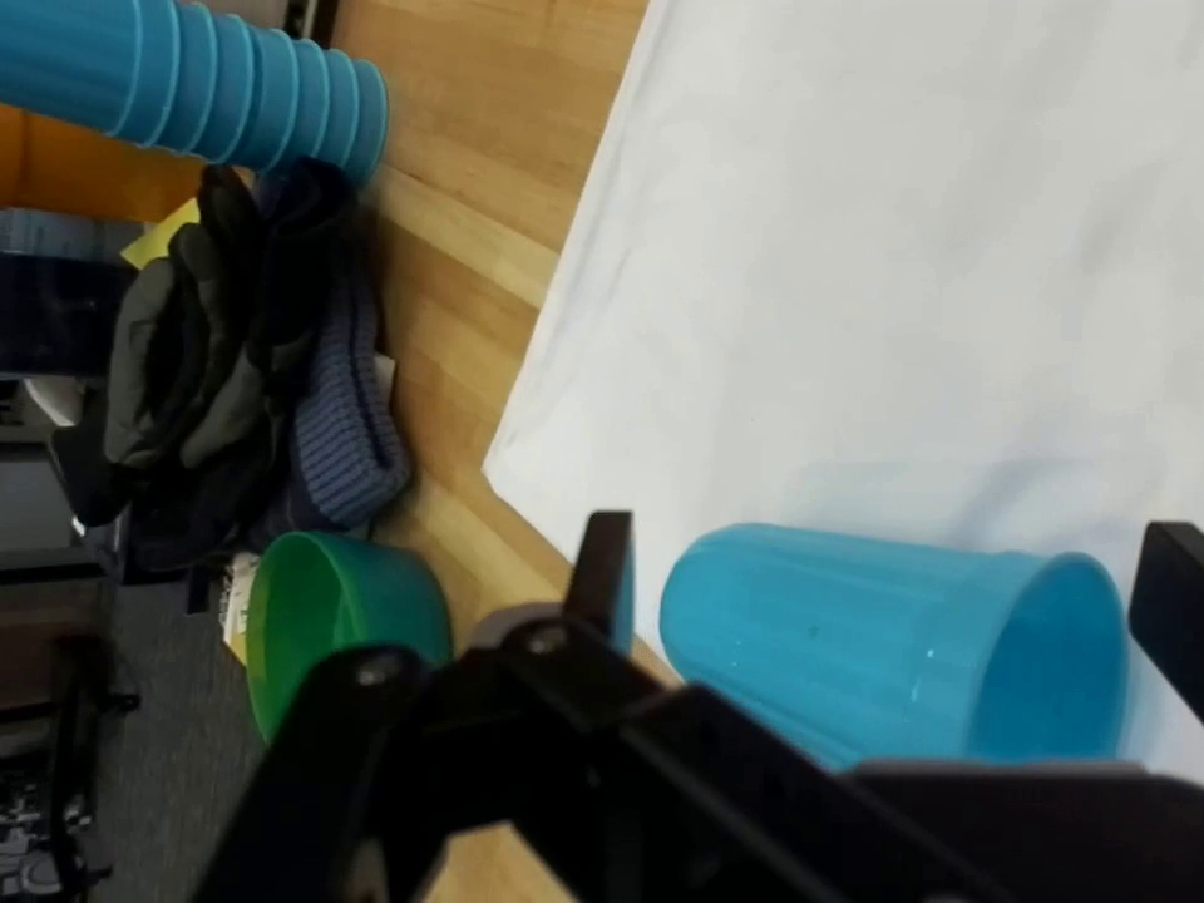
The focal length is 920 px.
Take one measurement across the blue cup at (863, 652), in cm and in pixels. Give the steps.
Actual size ~ 13.2 cm
Opposite edges: (661, 634), (1126, 677)
Apparent size = sqrt((1126 - 661)**2 + (677 - 634)**2) = 467 px
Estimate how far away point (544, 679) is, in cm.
10.5
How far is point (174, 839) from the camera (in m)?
2.809
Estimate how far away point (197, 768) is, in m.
2.698
